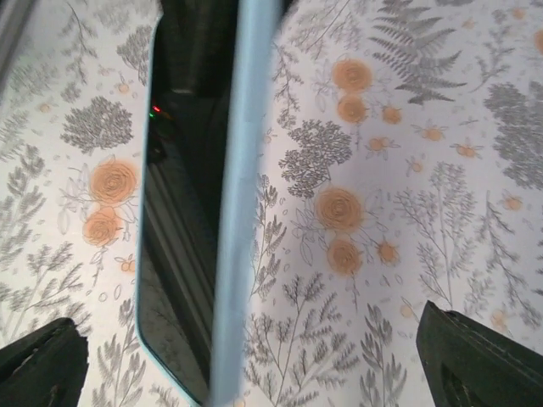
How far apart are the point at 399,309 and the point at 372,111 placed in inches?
7.35

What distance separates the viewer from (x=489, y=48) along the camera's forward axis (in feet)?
1.336

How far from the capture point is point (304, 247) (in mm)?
306

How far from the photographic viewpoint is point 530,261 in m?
0.325

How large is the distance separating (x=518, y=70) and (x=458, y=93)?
81 mm

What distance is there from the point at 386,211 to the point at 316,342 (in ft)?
0.418

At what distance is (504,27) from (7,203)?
536mm

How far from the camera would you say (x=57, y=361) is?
0.266ft

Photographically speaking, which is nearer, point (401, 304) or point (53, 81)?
point (401, 304)

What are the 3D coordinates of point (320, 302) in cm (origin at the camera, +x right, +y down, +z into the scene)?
(3.8, 7.9, 29.1)

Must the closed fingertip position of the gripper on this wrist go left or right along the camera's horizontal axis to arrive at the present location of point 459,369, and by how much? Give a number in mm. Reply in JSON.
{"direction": "right", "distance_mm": 46}

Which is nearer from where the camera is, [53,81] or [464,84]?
[53,81]

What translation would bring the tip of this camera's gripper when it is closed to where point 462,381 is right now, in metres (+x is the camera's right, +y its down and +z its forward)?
(0.047, 0.006, -0.010)

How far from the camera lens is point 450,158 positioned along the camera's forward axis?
1.157ft

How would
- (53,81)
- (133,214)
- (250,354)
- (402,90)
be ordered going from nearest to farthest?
1. (250,354)
2. (133,214)
3. (53,81)
4. (402,90)

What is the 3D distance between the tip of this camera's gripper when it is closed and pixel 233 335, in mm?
25

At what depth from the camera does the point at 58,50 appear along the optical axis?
34.5 cm

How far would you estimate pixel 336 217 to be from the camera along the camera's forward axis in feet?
1.043

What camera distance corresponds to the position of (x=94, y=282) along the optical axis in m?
0.275

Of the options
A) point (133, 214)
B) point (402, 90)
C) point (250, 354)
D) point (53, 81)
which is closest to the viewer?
point (250, 354)

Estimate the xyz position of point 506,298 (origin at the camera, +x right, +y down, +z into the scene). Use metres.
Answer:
(0.196, 0.079, 0.311)

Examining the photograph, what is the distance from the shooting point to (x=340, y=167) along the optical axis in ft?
1.101

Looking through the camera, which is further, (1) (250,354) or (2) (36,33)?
(2) (36,33)

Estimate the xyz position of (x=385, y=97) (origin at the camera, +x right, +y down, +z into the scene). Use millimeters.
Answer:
(113, -105, 369)

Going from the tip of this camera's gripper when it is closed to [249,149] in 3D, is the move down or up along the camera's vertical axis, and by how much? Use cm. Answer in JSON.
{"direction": "up", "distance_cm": 5.1}

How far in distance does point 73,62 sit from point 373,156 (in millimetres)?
301

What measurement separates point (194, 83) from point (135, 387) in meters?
0.231
